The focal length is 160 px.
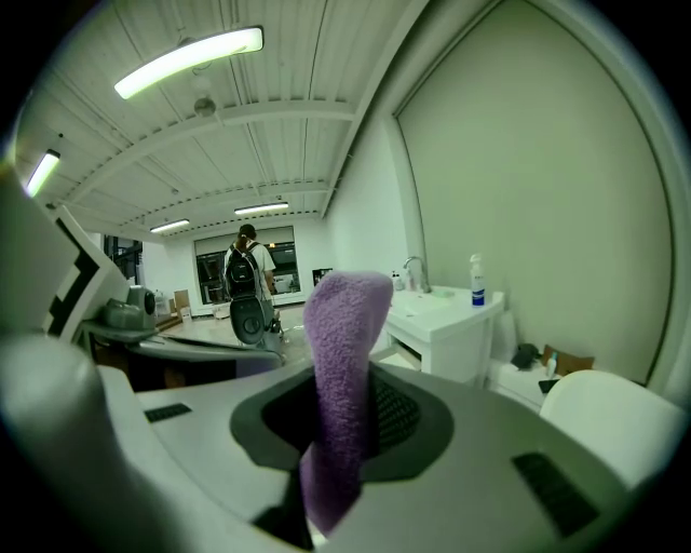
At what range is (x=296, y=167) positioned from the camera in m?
2.458

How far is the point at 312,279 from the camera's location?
14.899 ft

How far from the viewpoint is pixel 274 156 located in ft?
6.652

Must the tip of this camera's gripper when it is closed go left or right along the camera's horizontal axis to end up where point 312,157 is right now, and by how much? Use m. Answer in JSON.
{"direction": "left", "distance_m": 0.557}

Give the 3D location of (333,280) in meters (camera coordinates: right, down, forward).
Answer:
(-0.009, 0.001, 0.103)

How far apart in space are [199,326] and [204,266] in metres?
1.851

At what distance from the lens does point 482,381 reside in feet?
2.153

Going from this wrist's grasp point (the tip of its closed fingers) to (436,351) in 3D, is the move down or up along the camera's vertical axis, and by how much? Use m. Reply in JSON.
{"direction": "down", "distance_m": 0.205}

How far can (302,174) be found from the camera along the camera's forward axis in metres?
2.689

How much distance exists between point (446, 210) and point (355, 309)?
1.287 metres

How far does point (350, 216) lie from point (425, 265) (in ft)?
5.446

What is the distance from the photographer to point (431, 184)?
3.639ft

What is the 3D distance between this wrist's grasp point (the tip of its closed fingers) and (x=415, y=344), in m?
0.597

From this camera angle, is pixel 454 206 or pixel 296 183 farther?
pixel 296 183

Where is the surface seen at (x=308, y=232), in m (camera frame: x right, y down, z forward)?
(-1.114, -1.317, 4.456)

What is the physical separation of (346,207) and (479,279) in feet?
8.386

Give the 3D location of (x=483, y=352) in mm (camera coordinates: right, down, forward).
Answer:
(676, 367, 636)

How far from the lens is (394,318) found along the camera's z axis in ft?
2.174

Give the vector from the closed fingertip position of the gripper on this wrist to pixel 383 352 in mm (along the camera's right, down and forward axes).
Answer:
(196, 330, 694)

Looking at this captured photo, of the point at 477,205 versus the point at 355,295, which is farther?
the point at 477,205

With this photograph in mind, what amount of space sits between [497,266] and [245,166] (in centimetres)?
336.0

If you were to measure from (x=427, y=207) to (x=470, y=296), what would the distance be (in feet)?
2.715

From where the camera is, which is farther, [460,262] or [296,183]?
[296,183]

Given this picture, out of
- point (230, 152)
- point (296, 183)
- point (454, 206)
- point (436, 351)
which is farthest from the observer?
point (296, 183)

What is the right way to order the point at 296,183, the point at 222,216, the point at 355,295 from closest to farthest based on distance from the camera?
1. the point at 355,295
2. the point at 296,183
3. the point at 222,216

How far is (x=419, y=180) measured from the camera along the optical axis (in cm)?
122.1

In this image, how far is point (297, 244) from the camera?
4418 millimetres
